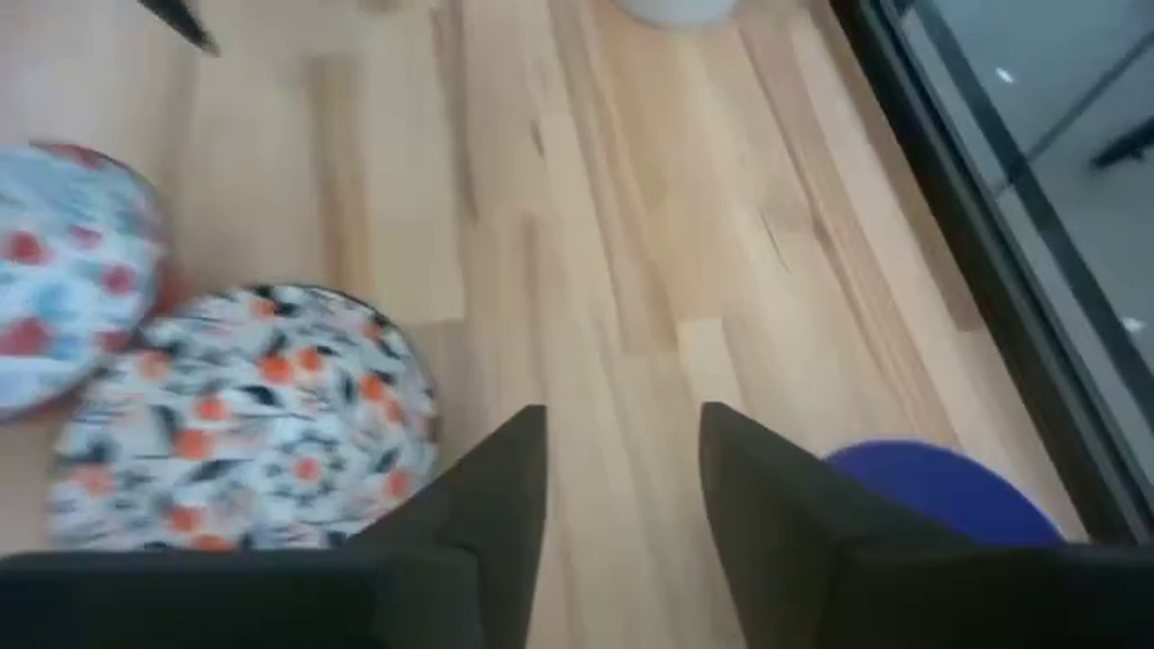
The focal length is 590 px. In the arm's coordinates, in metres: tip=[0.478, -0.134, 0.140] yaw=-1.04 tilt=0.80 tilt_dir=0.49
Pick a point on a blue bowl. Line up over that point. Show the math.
Blue bowl: pixel (938, 491)
Where the gripper would land: (583, 524)
Offset right in the image ≈ 0.136 m
Offset up in the image ≈ 0.009 m
Image right, in the arm's axes = (cos(yaw), sin(yaw)) = (cos(-1.04), sin(-1.04)) = (0.506, -0.862)
Image up, in the arm's axes = (-sin(yaw), cos(yaw)) = (0.862, 0.506)
Move = offset right * image right + offset up * image up = 0.136 * (0.506, -0.862) + 0.009 * (0.862, 0.506) = (0.077, -0.113) m
New position = tip + move = (0.478, -0.134) + (0.077, -0.113) = (0.555, -0.247) m
Length of the move = sqrt(0.077^2 + (-0.113)^2) = 0.137 m
Already lined up (within 0.02 m)? 0.137 >= 0.02, so no
